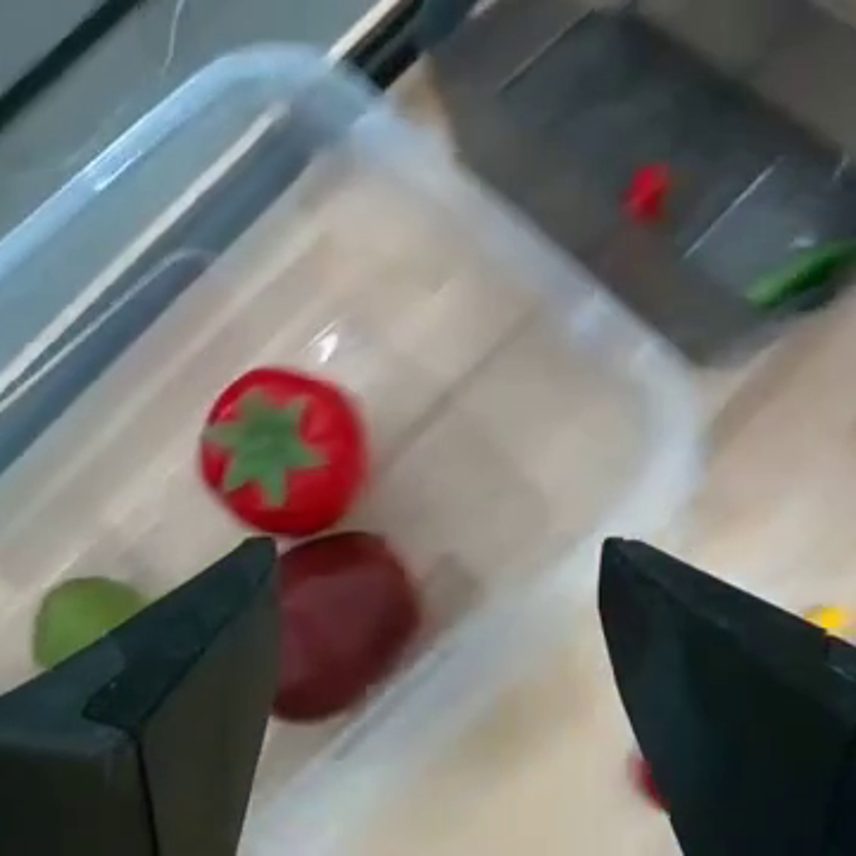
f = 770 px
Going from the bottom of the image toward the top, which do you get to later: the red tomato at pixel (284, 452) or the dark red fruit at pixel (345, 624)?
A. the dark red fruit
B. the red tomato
B

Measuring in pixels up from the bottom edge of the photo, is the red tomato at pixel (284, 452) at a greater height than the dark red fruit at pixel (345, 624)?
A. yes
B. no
A

